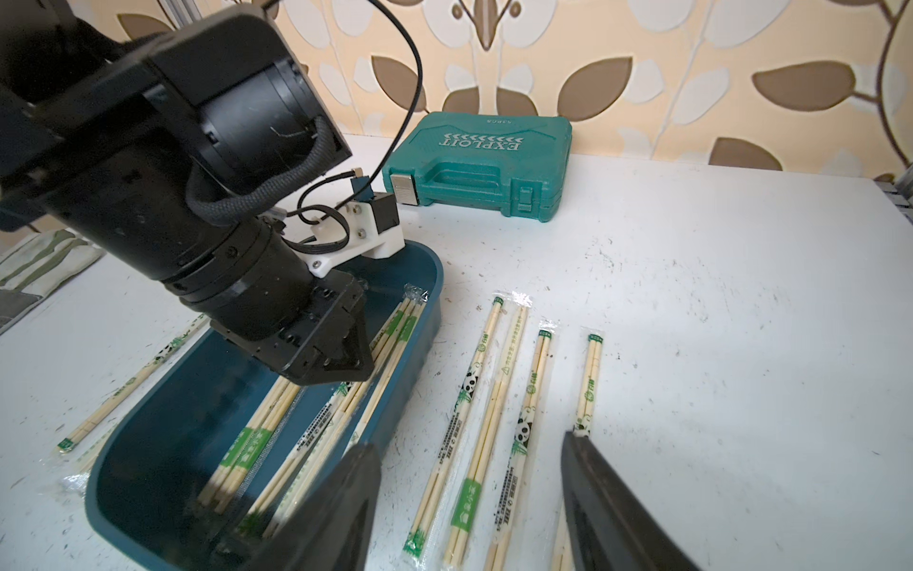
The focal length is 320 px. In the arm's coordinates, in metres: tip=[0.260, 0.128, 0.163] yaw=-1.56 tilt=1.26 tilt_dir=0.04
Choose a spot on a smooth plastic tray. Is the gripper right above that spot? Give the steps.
Smooth plastic tray: pixel (160, 457)
Going straight down, the gripper lands at: (486, 552)
Offset right in the picture ≈ -0.231 m
Offset up in the picture ≈ 0.045 m
Picture right, in the arm's axes = (cos(yaw), sin(yaw)) = (cos(-1.56), sin(-1.56)) = (0.011, -1.000)
Picture up, in the arm's axes = (-sin(yaw), cos(yaw)) = (1.000, 0.011)
Move = offset right · picture right + offset up · picture up = -0.231 · (0.011, -1.000) + 0.045 · (1.000, 0.011) = (0.042, 0.231) m
Target = tip + move = (0.260, 0.128) + (0.042, 0.231) = (0.302, 0.359) m
Length of the move = √(0.042² + 0.231²) = 0.235 m
Lined up (within 0.02 m)? 0.235 ≥ 0.02, so no
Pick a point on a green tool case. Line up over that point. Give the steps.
Green tool case: pixel (477, 161)
Going straight down, the gripper lands at: (486, 552)
Offset right in the picture ≈ 0.005 m (as if seen from straight overhead; perspective puts the point's pixel left of the landing spot)
Offset up in the picture ≈ 0.378 m
Picture right, in the arm's axes = (cos(yaw), sin(yaw)) = (cos(-1.56), sin(-1.56)) = (0.011, -1.000)
Picture up, in the arm's axes = (-sin(yaw), cos(yaw)) = (1.000, 0.011)
Move = offset right · picture right + offset up · picture up = 0.005 · (0.011, -1.000) + 0.378 · (1.000, 0.011) = (0.378, -0.001) m
Target = tip + move = (0.260, 0.128) + (0.378, -0.001) = (0.638, 0.127) m
Length of the move = √(0.378² + (-0.001)²) = 0.378 m
Lined up before moving (within 0.02 m)? 0.378 ≥ 0.02, so no
